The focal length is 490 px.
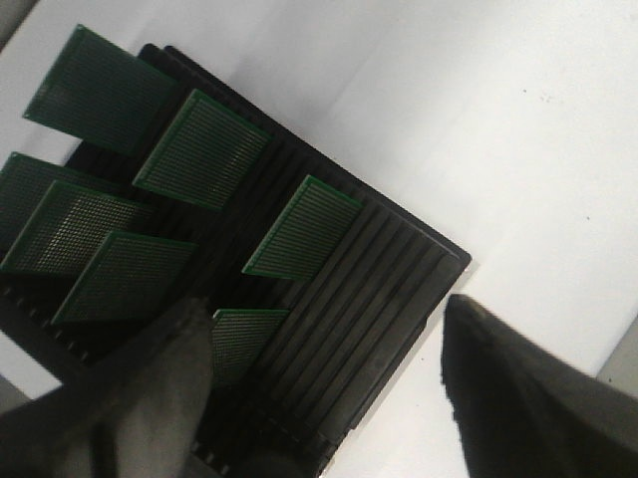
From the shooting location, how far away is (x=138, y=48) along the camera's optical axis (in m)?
0.37

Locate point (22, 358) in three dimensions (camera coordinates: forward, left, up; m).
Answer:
(0.355, 0.214, -0.102)

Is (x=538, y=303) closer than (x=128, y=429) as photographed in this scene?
No

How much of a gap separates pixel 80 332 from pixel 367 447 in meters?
0.20

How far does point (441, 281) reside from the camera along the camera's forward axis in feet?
0.97

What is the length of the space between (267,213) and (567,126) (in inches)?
8.20

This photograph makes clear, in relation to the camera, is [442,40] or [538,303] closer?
[538,303]

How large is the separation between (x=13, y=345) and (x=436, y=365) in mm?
300

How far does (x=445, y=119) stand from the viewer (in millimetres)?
339

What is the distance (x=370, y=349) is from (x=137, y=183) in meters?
0.17

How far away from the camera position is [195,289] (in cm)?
32.4

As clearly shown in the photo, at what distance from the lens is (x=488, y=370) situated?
0.09 meters

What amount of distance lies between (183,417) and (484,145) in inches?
11.34

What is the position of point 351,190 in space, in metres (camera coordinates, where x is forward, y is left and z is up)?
(0.309, -0.020, 0.017)

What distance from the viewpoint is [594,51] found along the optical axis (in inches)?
13.05

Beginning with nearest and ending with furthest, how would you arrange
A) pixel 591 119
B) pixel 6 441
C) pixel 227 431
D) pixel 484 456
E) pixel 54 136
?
pixel 6 441, pixel 484 456, pixel 227 431, pixel 591 119, pixel 54 136

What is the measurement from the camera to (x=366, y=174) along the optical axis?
0.34 m

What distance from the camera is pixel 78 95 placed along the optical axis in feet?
0.92

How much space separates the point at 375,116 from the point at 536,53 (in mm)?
116

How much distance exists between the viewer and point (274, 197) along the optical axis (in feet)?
1.04

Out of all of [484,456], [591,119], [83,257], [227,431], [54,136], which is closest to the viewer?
[484,456]

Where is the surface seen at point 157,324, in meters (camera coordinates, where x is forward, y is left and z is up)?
(0.100, 0.033, -0.022)

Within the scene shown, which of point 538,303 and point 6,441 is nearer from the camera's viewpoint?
point 6,441
